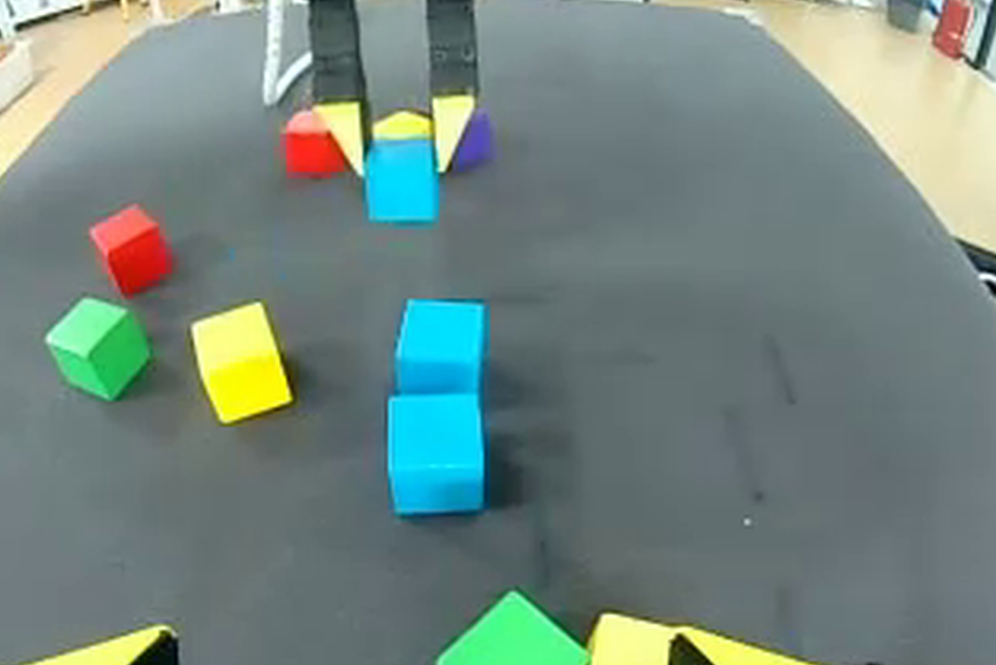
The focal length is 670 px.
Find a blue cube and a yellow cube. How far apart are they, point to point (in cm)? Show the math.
Blue cube: pixel (437, 427), depth: about 21.7 cm
Yellow cube: pixel (246, 380), depth: about 24.6 cm
Difference in the image plane: about 7.4 cm
Depth difference = 24.6 - 21.7 = 2.9 cm
Distance = sqrt(difference in the image plane^2 + depth difference^2) = sqrt(7.4^2 + 2.9^2) = 7.9 cm
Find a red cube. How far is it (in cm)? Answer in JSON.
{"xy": [132, 249], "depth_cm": 29.9}
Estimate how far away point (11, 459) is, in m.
0.248
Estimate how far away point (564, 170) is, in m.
0.373
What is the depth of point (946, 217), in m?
1.742
